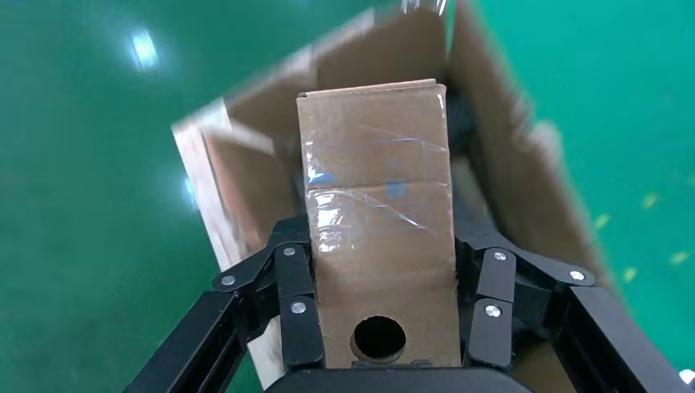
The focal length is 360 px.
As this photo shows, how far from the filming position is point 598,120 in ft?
1.682

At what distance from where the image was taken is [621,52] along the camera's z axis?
0.512m

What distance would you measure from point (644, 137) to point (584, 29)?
180mm

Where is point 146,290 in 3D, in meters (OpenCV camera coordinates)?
(-0.330, 0.146, 0.578)

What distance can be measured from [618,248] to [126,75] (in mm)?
812

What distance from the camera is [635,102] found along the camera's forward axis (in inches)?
19.83

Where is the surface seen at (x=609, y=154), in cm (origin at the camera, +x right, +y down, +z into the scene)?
(37.4, -6.7, 50.6)

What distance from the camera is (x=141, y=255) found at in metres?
0.581

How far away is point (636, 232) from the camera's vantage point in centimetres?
49.2

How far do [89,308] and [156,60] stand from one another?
1.417 feet

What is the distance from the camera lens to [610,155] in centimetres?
50.6

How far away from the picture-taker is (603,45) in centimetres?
51.8

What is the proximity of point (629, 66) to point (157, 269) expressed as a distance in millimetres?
779

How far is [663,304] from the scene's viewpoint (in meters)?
0.484

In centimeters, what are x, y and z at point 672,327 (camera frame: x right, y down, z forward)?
(44.0, 17.3, 48.1)

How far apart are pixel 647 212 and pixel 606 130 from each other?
126 mm

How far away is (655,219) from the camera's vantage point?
0.488m
